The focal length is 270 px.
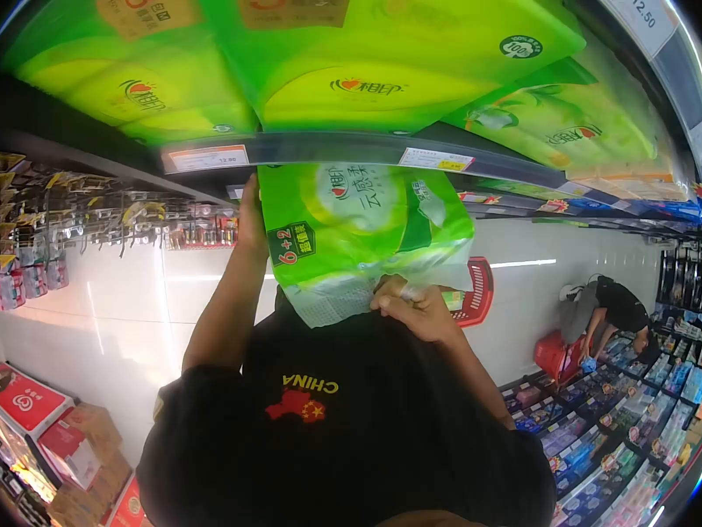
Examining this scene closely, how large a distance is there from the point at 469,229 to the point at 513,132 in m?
0.16

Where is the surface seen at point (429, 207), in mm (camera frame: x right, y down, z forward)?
(116, -82, 381)

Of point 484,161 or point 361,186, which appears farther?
point 361,186

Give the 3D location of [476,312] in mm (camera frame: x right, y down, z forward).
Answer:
(606, 236, 1192)

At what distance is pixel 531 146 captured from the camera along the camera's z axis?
27.1 centimetres

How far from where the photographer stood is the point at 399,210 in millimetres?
375

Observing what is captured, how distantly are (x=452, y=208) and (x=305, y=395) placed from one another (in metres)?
0.32

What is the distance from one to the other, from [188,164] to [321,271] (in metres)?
0.22

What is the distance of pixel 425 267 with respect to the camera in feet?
1.26

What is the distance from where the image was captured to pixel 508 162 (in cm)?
32.3

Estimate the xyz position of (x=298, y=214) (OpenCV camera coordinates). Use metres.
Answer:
(-0.073, -0.068, 0.371)

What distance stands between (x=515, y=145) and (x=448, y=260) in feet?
0.65

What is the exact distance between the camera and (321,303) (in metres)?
0.38

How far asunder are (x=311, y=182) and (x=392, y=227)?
0.14 metres

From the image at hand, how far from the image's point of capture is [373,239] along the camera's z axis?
0.36 meters

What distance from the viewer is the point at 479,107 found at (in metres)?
0.22

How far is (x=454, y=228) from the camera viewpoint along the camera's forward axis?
14.59 inches

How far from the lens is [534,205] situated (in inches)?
38.83

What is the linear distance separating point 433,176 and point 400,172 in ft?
0.18
